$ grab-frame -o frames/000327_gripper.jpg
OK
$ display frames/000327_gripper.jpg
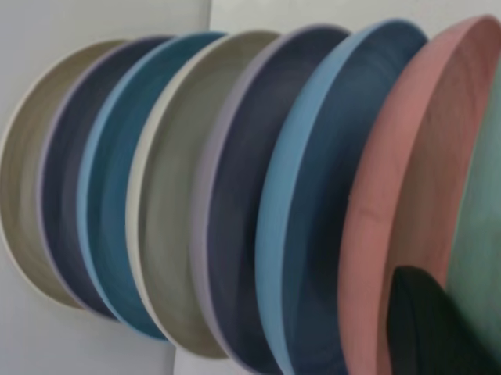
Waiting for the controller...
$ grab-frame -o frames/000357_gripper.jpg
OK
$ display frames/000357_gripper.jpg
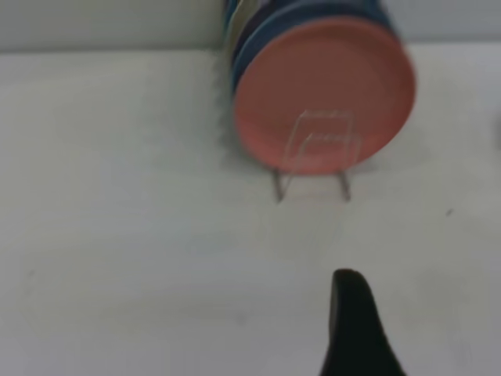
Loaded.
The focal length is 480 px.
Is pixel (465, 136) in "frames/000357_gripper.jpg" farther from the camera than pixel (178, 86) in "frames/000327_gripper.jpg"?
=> Yes
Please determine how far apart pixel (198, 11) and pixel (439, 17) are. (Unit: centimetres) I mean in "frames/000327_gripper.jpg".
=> About 23 centimeters
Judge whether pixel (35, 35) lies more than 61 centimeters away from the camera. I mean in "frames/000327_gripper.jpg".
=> No
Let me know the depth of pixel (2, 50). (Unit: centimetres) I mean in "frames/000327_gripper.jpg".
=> About 35 centimeters
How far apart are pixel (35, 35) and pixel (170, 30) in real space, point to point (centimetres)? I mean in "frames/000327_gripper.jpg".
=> About 13 centimeters
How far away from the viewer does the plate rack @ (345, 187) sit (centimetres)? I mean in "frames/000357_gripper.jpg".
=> About 59 centimeters
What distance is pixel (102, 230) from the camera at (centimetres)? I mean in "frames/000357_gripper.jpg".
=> About 52 centimeters
